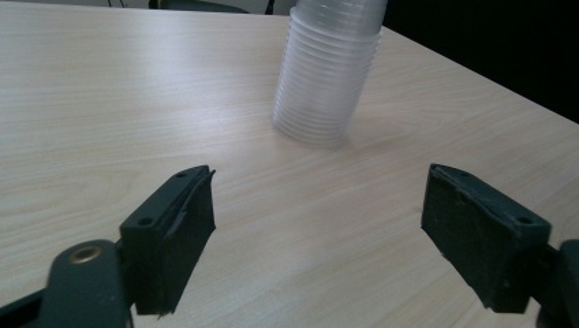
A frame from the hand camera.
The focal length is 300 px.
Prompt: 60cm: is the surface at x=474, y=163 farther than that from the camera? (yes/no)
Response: No

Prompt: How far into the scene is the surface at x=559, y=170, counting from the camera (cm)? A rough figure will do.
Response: Approximately 31cm

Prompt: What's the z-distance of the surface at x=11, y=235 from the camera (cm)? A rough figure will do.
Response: Approximately 15cm

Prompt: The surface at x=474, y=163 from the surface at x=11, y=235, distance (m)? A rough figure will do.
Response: Approximately 0.35m

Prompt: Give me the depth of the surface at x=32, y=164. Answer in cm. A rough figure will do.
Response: Approximately 18cm

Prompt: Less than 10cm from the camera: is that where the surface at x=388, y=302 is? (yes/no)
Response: No

